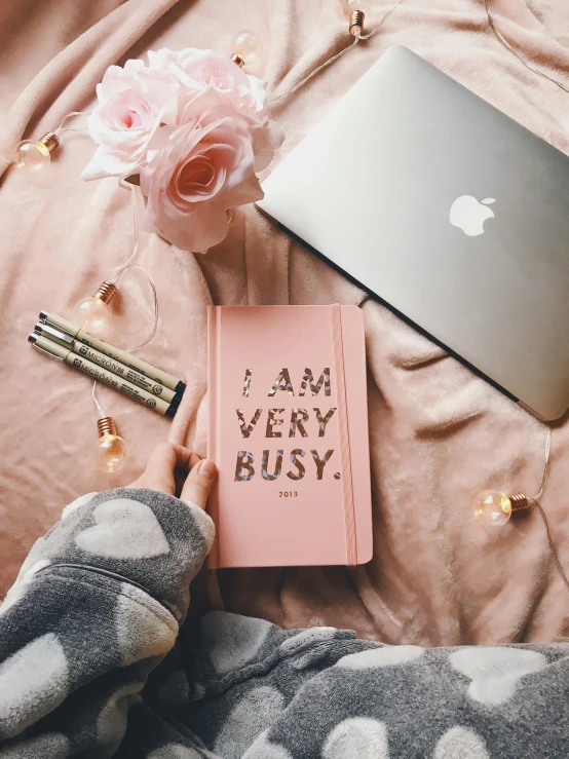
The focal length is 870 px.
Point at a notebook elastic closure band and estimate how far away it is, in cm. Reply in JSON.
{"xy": [344, 438], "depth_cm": 70.7}
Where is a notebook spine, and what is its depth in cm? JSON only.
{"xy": [213, 417], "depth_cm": 70.2}
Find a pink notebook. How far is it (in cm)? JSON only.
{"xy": [288, 437], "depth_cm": 70.4}
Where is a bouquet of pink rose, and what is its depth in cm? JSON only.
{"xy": [183, 141], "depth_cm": 60.7}
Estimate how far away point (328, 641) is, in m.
0.637
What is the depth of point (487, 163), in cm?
71.8
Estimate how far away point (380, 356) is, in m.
0.730
